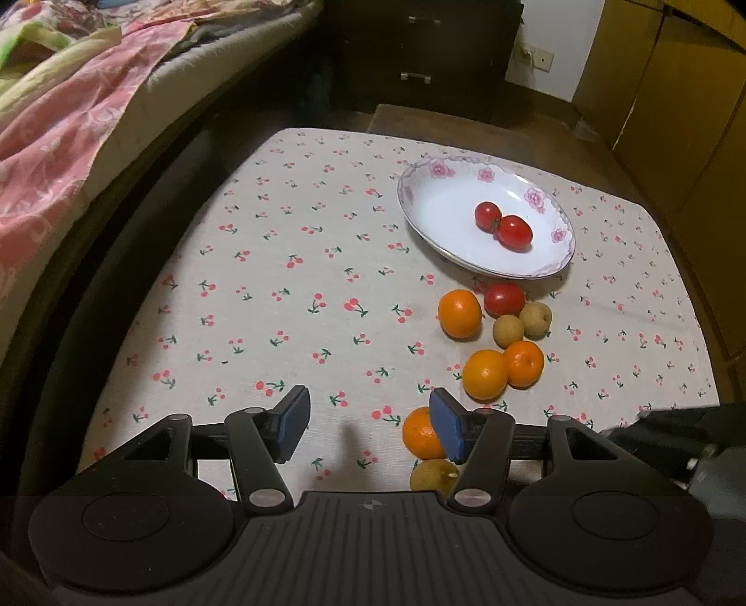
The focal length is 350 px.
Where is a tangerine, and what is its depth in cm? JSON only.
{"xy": [459, 312], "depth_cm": 24.9}
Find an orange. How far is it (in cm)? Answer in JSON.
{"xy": [485, 371], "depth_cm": 22.3}
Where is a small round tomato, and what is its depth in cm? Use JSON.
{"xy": [488, 215], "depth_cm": 31.6}
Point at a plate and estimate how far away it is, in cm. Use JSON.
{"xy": [438, 192], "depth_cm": 35.5}
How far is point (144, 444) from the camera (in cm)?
7.6
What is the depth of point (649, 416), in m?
0.13
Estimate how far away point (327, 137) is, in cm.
42.8
